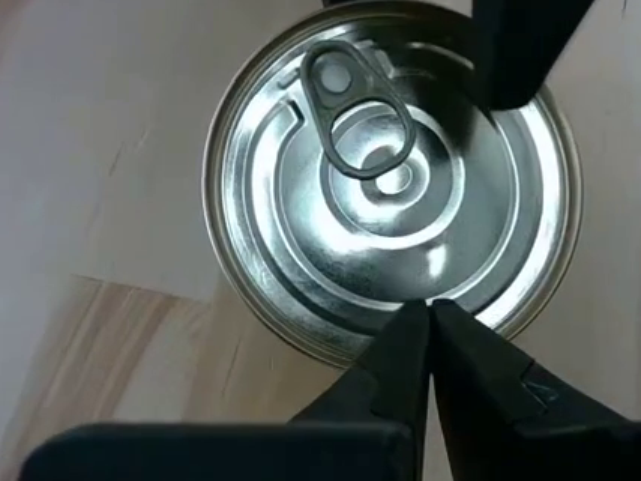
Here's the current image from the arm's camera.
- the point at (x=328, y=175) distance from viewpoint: 4 in.
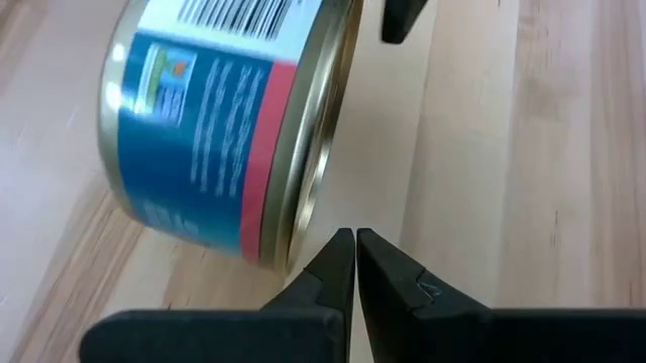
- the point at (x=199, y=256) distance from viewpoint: 5 in.
